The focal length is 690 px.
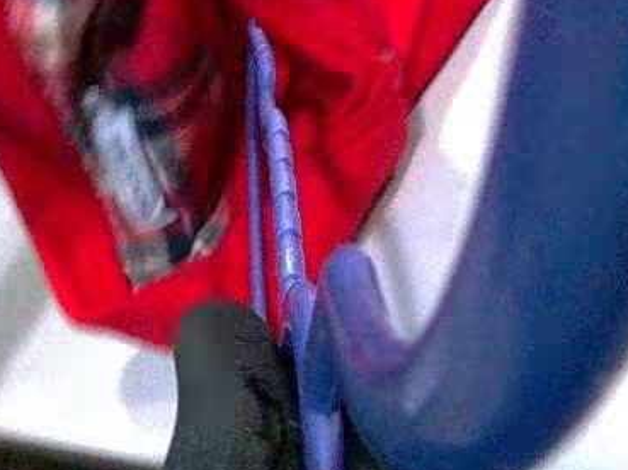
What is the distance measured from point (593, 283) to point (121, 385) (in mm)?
231

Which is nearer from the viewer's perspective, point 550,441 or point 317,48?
point 550,441

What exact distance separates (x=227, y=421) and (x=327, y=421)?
0.40 inches

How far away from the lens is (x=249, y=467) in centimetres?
6.2

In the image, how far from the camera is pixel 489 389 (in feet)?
0.23

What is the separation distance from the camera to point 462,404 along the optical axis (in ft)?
0.22

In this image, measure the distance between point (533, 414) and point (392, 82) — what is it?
18.7 centimetres

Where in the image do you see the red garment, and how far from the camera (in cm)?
(199,68), 24.8 cm

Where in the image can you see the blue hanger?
[279, 205]

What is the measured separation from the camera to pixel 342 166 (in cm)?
24.1

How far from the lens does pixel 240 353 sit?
76 mm

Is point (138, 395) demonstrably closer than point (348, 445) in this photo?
No

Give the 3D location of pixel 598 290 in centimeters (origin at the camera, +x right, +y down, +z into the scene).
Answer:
(2.7, 0.6, 6.9)

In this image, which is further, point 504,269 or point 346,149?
point 346,149

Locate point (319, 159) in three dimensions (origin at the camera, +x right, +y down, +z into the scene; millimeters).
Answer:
(1, -26, 247)

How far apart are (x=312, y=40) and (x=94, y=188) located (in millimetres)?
101

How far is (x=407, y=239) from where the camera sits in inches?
8.90

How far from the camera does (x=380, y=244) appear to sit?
23.3 centimetres

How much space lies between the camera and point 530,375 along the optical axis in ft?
0.23
